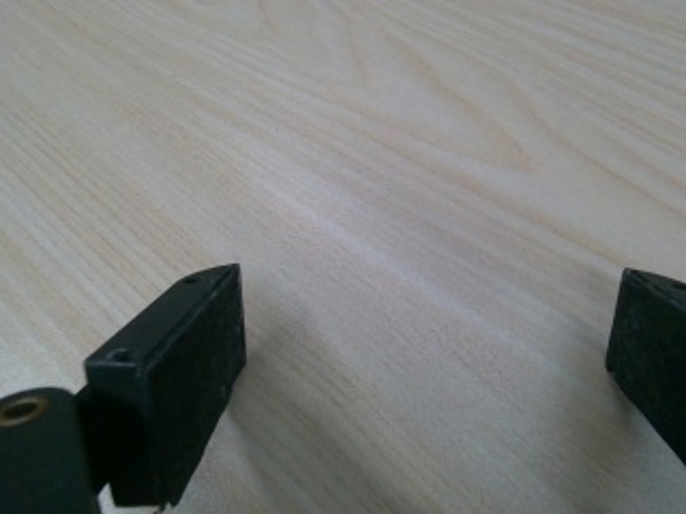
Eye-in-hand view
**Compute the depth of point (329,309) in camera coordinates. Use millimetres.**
approximately 109 millimetres

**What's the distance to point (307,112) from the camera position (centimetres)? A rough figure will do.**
approximately 14 centimetres

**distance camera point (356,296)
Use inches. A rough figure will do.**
approximately 4 inches

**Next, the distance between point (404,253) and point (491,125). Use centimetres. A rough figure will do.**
approximately 5 centimetres

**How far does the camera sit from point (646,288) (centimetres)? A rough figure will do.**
approximately 7 centimetres

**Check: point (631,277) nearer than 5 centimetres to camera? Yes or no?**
no

